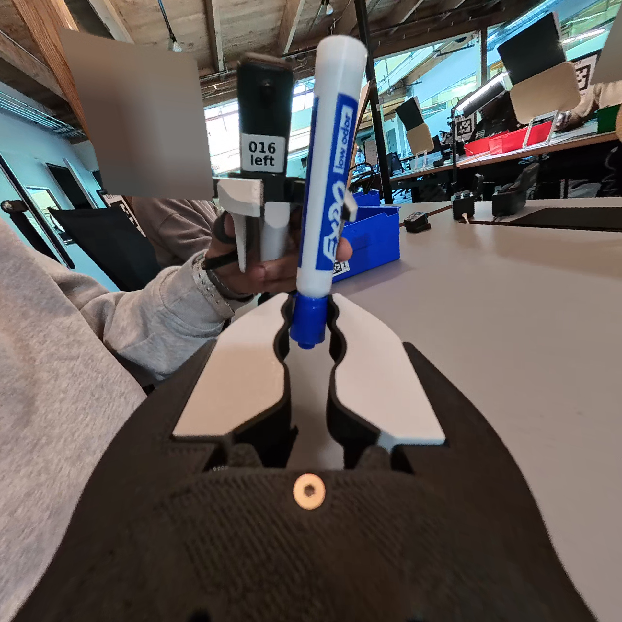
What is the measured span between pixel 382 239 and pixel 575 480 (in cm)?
43.3

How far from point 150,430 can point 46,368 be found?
0.296 m

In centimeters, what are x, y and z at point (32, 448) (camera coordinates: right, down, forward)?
(-22.9, 11.4, 21.5)

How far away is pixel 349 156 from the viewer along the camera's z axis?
0.102 m

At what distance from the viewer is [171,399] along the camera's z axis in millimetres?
72

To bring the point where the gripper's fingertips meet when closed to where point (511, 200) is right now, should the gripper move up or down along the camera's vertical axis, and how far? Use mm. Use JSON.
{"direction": "up", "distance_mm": 233}

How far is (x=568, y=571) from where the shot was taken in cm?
12.0

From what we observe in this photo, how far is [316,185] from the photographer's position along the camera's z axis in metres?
0.104

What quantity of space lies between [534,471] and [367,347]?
0.156 metres

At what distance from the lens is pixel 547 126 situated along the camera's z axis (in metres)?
1.646

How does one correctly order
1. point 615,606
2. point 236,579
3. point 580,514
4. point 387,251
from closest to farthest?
point 236,579, point 615,606, point 580,514, point 387,251

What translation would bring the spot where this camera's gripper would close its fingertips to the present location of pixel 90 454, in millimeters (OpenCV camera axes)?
(-199, 137, 90)

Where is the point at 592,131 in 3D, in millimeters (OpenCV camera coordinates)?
(1555, -993, 1442)

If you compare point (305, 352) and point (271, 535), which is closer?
point (271, 535)

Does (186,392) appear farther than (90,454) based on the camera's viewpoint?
No

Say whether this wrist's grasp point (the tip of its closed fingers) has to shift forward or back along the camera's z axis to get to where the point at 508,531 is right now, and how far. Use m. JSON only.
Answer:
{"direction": "back", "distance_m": 0.097}

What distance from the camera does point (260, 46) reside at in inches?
187.98

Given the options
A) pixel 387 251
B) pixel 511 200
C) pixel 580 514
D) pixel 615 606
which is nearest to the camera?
pixel 615 606

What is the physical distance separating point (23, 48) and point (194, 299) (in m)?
5.535

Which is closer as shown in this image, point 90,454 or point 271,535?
point 271,535

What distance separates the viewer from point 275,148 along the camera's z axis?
0.784 ft

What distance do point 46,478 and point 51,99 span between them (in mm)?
6556

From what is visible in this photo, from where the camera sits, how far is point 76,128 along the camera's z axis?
442.8 cm

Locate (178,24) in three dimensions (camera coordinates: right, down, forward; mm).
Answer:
(-1871, -4032, 3672)

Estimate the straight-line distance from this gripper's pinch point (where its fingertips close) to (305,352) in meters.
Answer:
0.205

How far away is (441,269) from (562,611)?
1.502ft

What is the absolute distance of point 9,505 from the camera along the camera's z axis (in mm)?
184
